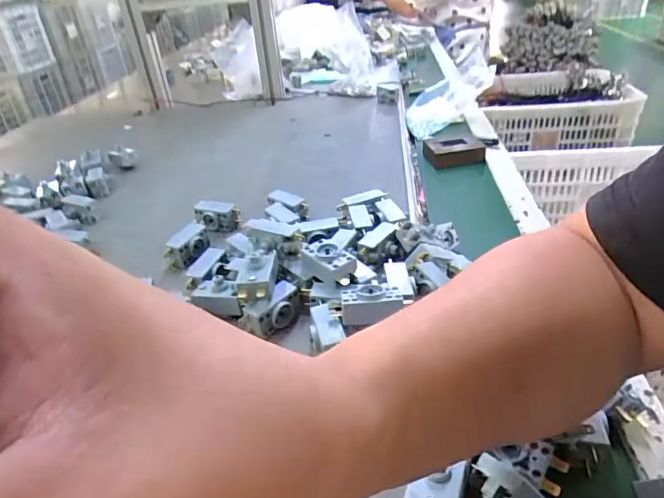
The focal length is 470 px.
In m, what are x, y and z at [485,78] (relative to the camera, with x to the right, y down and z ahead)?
(0.259, -0.286, 0.794)

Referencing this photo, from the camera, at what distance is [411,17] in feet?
5.286

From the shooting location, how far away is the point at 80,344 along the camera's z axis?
0.232 feet

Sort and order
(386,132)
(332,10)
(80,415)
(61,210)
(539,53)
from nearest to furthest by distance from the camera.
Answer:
(80,415) < (61,210) < (386,132) < (332,10) < (539,53)

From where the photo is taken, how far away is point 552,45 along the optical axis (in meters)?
2.309

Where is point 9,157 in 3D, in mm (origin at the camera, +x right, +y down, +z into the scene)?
(-575, -162, 841)

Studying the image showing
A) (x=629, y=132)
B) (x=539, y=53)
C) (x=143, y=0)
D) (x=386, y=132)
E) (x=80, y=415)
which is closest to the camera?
(x=80, y=415)

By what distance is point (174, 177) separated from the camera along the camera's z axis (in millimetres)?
668

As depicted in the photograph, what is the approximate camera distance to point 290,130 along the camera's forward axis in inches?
31.26

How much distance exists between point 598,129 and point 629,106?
91mm

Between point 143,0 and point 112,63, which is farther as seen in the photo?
point 112,63

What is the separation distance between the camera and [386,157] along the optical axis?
0.684 m

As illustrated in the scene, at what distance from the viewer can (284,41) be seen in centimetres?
113.9

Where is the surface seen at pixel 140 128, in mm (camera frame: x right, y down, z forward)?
(-354, -223, 873)

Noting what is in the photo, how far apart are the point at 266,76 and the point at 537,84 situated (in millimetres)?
1028

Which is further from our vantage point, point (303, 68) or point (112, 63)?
point (112, 63)

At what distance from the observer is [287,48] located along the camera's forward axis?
1.154 meters

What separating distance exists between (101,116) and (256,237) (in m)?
0.648

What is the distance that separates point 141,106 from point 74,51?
5.616 feet

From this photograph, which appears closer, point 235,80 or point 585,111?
point 235,80

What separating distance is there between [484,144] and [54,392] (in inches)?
29.44

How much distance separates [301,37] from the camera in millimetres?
1139

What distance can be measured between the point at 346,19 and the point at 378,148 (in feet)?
1.799
